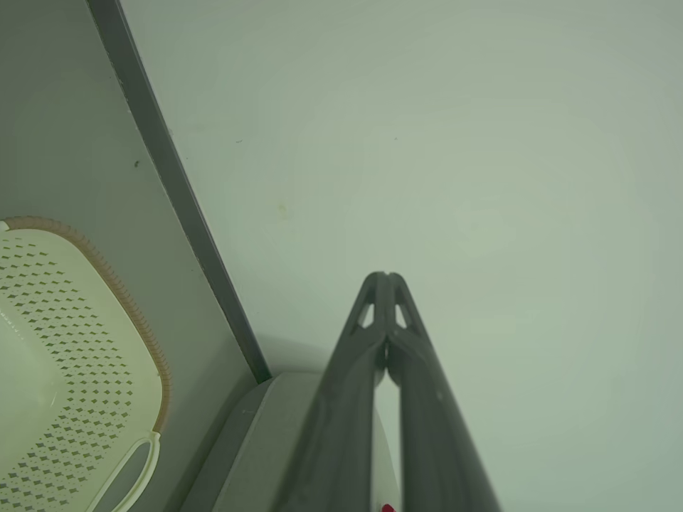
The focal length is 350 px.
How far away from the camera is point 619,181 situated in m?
0.45

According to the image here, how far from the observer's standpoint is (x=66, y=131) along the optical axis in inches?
20.04

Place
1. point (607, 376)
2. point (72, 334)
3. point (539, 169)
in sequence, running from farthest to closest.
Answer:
point (607, 376)
point (539, 169)
point (72, 334)

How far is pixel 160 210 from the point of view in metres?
0.66

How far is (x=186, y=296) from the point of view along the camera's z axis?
705 millimetres

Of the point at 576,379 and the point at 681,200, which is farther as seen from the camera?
the point at 576,379

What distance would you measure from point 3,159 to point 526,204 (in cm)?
69.6

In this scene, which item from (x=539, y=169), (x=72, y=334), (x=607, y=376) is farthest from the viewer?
(x=607, y=376)

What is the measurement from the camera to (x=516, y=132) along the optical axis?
472mm

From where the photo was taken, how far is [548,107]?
0.45 meters

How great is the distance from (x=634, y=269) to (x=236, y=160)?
0.68 meters

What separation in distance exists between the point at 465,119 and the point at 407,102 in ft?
0.29

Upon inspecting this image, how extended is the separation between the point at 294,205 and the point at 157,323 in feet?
1.04

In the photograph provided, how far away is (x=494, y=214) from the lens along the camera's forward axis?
53.5cm

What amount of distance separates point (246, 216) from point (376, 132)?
27.3 centimetres

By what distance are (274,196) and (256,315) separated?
10.82 inches

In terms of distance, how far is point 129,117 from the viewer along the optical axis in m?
0.60

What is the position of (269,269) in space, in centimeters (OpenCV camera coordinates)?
(-13.7, 2.8, 68.4)

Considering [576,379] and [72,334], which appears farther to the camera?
[576,379]

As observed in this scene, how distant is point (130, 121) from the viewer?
608 millimetres

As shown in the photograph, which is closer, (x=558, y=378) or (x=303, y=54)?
(x=303, y=54)

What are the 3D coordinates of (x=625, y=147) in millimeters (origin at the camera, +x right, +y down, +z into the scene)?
(398, -154, 436)

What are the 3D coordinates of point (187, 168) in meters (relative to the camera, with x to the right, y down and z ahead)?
(-0.257, -0.147, 0.612)
